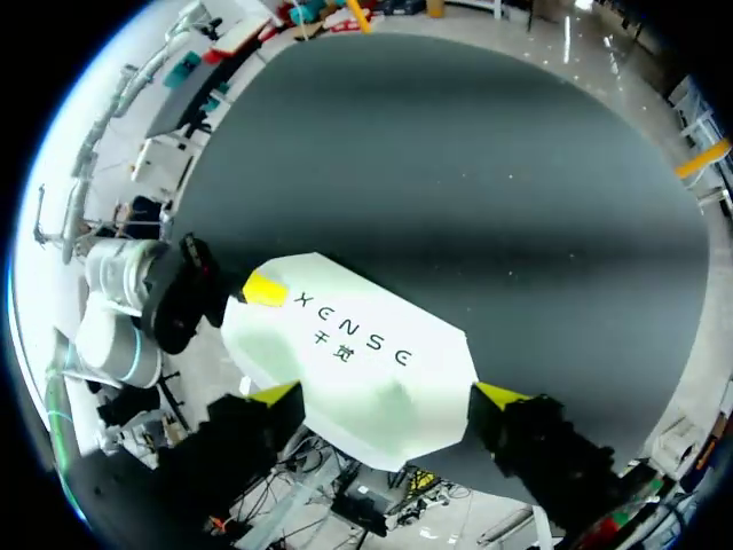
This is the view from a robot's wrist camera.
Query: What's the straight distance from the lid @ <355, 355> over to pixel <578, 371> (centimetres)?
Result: Best guess: 28.2 cm.
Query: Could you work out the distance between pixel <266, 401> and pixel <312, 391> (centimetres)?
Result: I get 10.4 cm.
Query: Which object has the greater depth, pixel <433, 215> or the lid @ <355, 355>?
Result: I think pixel <433, 215>.
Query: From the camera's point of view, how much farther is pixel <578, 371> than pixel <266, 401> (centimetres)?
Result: The gap is 14.6 cm.
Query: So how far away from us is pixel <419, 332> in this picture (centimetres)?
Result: I'd say 24.0 cm.
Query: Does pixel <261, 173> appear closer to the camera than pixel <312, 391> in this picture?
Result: no
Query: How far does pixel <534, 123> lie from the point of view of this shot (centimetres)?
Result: The depth is 22.8 cm.
